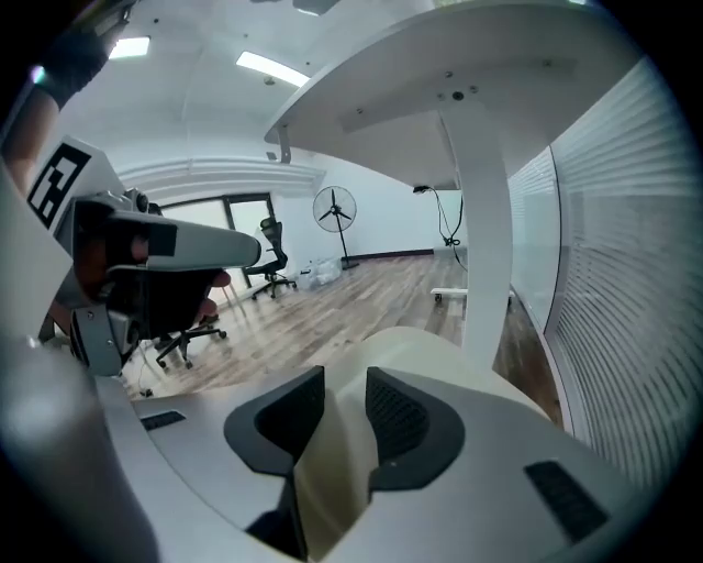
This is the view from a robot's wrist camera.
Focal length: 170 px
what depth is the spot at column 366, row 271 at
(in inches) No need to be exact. Maybe 88 in.
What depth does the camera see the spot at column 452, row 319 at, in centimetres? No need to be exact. 83 cm or so.
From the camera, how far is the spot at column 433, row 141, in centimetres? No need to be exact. 26 cm, roughly.
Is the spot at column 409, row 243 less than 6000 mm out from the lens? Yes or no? yes
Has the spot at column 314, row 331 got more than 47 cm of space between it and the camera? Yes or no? yes
